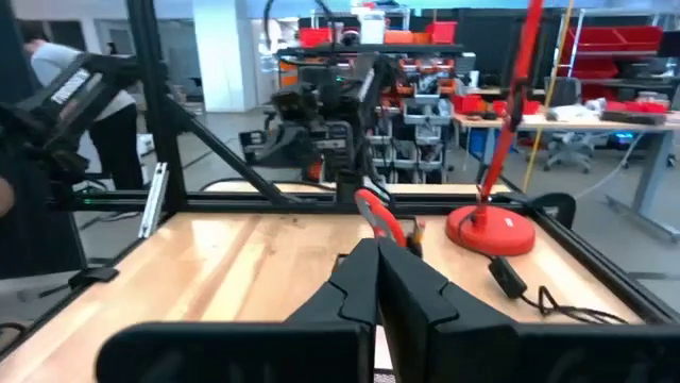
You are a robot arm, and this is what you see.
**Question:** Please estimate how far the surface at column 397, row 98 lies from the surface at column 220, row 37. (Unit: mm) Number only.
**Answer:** 3924

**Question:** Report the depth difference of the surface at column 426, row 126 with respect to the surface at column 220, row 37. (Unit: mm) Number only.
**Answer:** -2855

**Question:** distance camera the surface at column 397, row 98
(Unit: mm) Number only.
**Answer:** 2099

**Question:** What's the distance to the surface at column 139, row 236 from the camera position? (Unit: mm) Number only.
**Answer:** 611

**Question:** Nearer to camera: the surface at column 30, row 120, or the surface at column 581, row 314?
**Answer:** surface at column 581, row 314

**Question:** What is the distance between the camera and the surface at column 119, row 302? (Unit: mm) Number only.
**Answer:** 448

